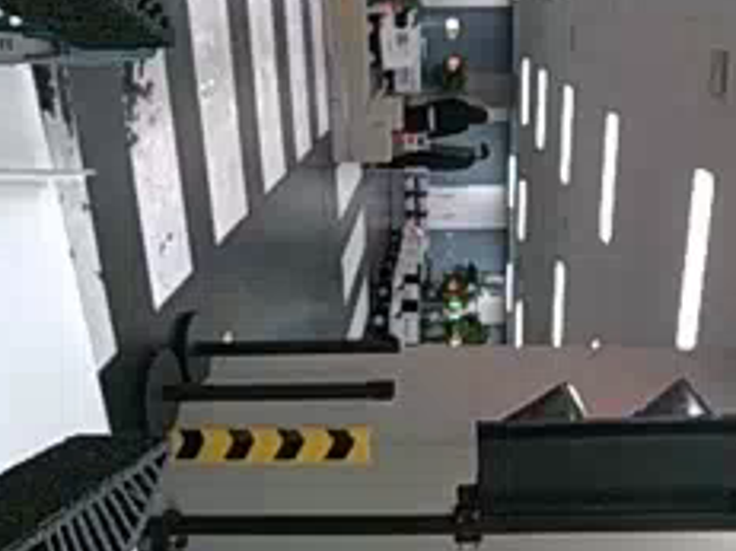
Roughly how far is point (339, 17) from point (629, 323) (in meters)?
3.95

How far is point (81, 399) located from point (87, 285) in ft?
5.33

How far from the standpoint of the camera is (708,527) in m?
1.69

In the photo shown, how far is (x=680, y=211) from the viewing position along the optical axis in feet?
14.77

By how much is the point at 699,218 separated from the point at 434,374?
2159 millimetres

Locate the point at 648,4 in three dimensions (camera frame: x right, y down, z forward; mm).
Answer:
(2162, -2093, 5048)

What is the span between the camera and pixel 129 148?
2.45 meters

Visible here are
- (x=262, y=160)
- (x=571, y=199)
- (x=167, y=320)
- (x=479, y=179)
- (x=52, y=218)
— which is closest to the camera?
(x=52, y=218)

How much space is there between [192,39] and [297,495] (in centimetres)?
194.5

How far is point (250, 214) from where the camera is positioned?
152.79 inches

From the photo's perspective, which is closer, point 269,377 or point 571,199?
point 269,377

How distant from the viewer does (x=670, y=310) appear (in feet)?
15.37

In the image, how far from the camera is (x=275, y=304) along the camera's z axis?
4.47m

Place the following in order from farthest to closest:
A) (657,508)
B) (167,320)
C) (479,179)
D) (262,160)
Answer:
(479,179) → (262,160) → (167,320) → (657,508)

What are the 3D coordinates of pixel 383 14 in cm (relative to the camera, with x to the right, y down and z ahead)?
(20.9, -325.2, 844.1)

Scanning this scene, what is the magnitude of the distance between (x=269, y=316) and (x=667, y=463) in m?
2.89

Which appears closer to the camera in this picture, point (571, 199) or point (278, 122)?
point (278, 122)

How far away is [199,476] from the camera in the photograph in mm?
2739

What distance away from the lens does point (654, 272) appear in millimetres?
5051

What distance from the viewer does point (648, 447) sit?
5.838ft

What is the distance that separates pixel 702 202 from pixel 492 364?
191.4 cm

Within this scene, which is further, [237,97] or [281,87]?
[281,87]

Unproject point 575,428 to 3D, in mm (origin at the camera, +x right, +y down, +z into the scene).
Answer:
(550, 404, 1806)
